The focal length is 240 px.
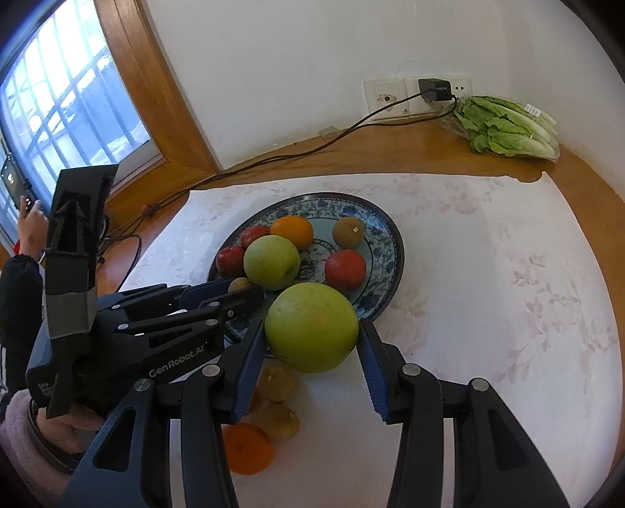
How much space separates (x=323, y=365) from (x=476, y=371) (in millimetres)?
106

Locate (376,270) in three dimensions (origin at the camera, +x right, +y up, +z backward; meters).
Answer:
(0.050, -0.006, -0.185)

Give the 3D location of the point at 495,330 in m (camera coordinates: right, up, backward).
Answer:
(0.128, -0.048, -0.129)

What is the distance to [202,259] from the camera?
269mm

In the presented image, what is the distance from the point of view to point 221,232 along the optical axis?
0.295m

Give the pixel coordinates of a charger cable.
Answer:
(274, 158)

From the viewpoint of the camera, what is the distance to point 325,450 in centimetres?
11.6

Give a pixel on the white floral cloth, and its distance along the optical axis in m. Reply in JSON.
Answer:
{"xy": [489, 313], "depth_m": 0.139}

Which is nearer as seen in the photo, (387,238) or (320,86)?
(387,238)

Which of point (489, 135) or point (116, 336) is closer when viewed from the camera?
point (116, 336)

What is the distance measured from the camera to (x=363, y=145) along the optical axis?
366mm

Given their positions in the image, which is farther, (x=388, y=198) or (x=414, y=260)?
(x=388, y=198)

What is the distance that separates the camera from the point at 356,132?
0.411 m

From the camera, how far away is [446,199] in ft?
0.741

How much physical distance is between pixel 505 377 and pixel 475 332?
41mm

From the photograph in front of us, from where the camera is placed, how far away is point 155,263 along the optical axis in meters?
0.296

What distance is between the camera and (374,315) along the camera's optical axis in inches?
5.79

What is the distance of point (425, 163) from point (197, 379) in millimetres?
345

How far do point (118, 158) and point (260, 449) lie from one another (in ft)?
3.015
